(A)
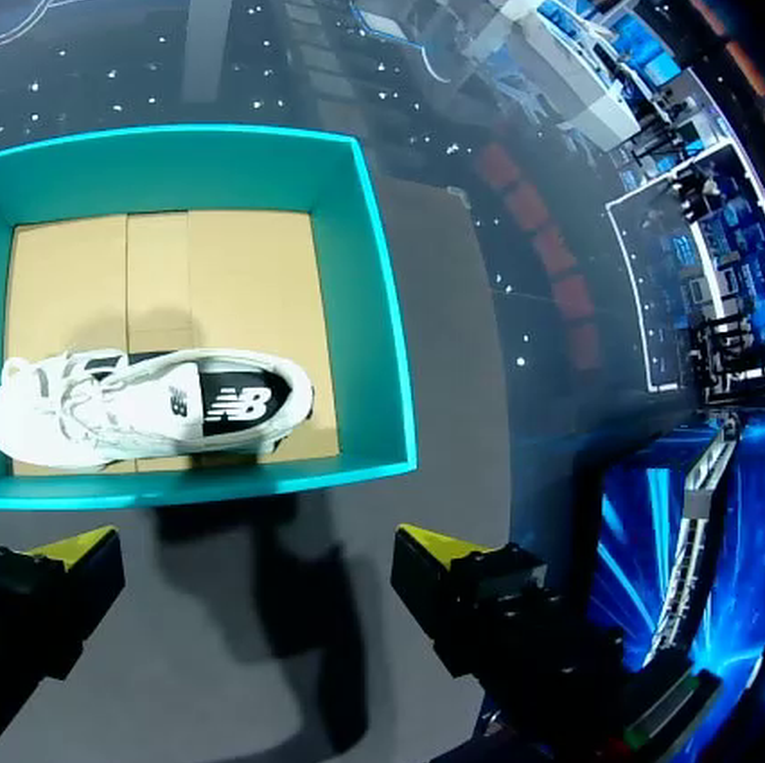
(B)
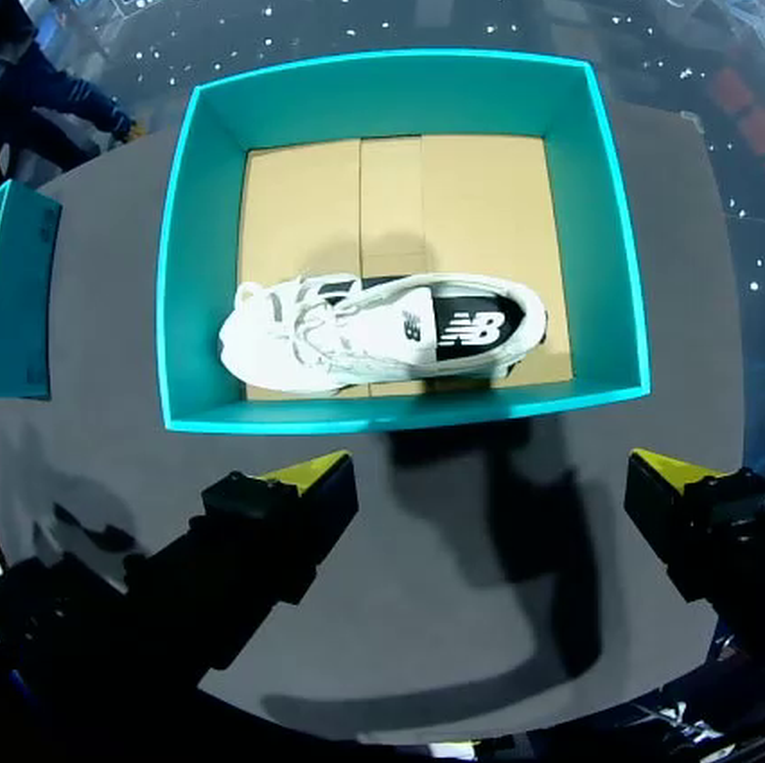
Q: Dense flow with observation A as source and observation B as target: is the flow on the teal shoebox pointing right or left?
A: right
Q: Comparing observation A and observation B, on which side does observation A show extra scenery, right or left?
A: right
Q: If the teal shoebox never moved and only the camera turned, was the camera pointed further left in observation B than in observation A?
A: yes
